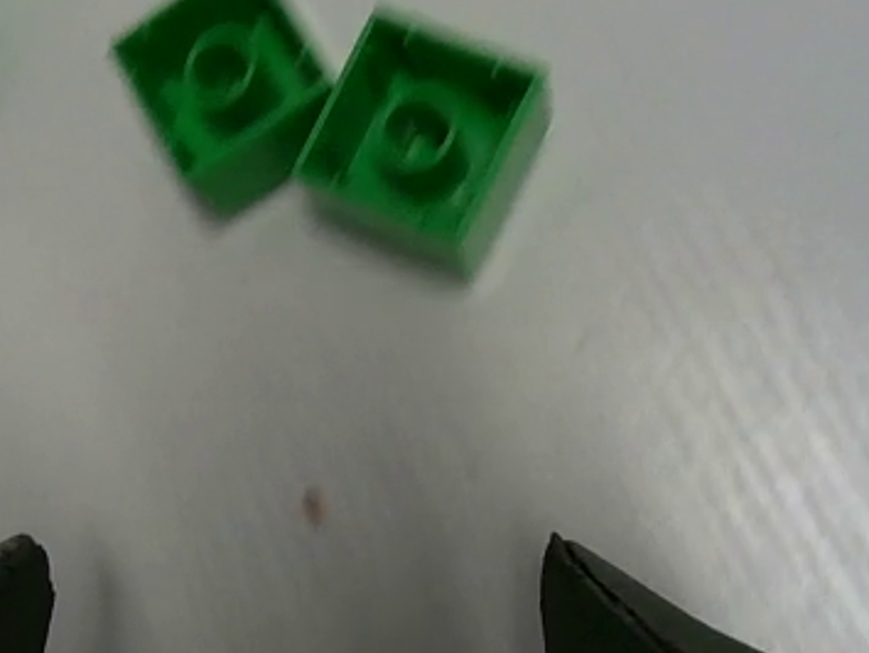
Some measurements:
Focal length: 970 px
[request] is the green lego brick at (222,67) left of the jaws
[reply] Yes
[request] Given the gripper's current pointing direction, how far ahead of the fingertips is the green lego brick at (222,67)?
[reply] 8.0 centimeters
